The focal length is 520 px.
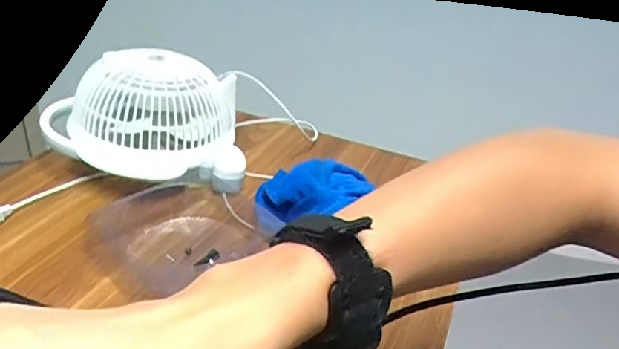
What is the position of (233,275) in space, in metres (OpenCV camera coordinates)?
(-0.034, 0.045, 0.230)

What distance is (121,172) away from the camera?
652mm

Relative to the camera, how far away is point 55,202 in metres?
0.658

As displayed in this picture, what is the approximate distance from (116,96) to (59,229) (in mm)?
181

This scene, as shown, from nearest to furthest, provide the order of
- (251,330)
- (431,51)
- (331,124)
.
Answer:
1. (251,330)
2. (431,51)
3. (331,124)

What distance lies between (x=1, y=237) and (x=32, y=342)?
49.3cm

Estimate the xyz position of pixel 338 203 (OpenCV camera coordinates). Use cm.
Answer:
(3.2, 3.3, 57.3)

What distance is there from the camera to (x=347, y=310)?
22.9 centimetres

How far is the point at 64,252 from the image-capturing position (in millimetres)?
570

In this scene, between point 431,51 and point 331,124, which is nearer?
point 431,51

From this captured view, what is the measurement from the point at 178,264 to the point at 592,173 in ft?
1.395

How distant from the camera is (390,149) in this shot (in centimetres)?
83.9

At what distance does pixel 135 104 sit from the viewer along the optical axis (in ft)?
2.186

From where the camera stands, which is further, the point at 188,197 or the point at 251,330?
the point at 188,197

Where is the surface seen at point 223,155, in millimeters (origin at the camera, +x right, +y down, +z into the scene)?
(-121, -26, 719)

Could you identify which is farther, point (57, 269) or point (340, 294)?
point (57, 269)

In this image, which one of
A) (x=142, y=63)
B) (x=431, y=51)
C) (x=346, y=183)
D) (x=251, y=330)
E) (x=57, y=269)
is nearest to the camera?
(x=251, y=330)

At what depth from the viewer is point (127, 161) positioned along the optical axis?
25.91 inches

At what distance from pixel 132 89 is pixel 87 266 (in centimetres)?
23.5

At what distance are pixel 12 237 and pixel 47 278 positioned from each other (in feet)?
0.288

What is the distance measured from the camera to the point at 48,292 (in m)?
0.526

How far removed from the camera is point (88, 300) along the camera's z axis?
518 millimetres

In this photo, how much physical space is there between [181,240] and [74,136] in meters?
0.229
